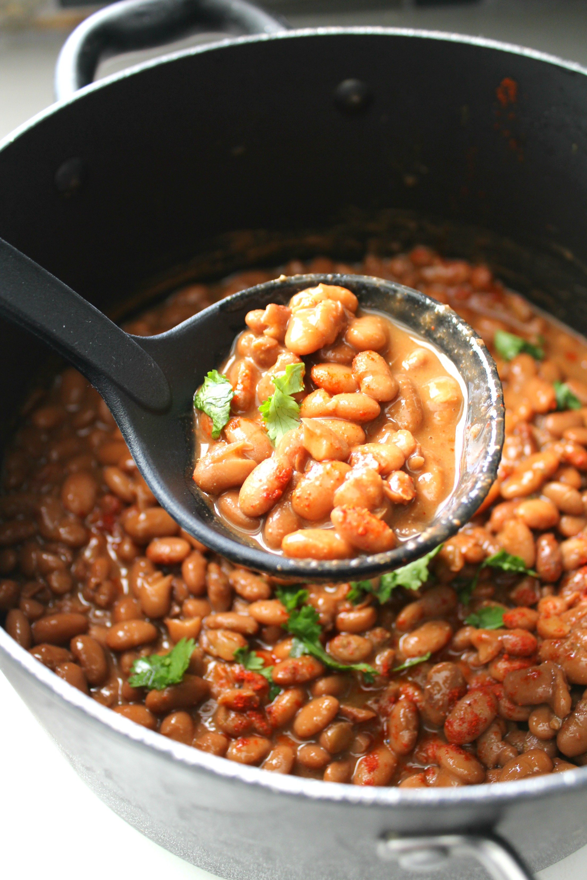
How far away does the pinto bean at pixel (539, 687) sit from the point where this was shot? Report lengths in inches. 11 inches
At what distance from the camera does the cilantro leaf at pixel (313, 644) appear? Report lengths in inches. 11 inches
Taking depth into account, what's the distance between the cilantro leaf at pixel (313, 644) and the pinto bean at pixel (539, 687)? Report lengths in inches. 2 inches
